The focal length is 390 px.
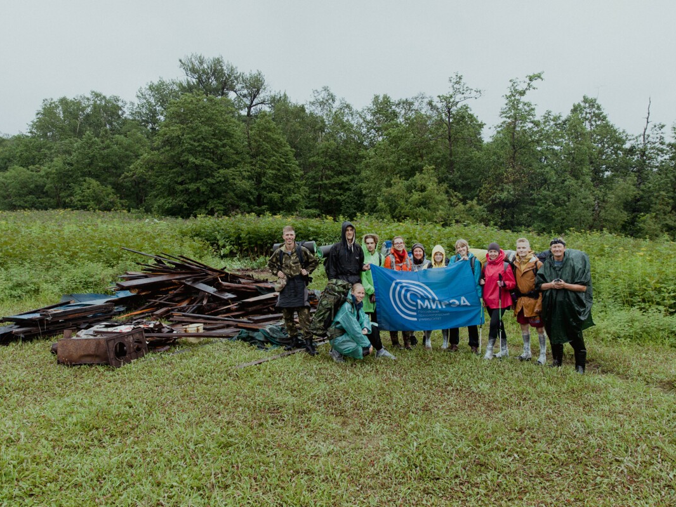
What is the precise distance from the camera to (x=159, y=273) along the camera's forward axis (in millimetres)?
9405

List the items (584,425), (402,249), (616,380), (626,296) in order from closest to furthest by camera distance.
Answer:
1. (584,425)
2. (616,380)
3. (402,249)
4. (626,296)

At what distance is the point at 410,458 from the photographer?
3420 millimetres

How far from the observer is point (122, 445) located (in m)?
3.58

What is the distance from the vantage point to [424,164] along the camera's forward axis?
3339cm

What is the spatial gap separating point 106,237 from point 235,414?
36.9 feet

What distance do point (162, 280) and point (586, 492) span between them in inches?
321

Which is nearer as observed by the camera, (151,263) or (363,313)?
(363,313)

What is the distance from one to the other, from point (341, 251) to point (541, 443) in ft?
11.9

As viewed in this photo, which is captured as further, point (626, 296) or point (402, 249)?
point (626, 296)

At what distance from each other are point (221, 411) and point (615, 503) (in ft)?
11.7

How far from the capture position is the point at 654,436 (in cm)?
360

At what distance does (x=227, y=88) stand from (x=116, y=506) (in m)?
55.6

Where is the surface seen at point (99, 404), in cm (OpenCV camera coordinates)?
(-255, 162, 428)

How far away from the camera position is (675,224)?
30411 mm

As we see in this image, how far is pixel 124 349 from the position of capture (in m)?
5.83

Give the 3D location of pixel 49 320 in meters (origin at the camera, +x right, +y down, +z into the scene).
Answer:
(-5.00, 1.17, 6.94)

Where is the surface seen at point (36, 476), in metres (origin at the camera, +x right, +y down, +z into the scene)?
(-2.37, 1.75, 3.14)

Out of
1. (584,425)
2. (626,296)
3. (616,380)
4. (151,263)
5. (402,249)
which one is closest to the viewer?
(584,425)

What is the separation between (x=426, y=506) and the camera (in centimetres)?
290

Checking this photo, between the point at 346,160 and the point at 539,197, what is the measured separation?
826 inches

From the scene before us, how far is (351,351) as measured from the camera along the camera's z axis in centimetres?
568

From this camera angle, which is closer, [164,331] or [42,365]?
[42,365]
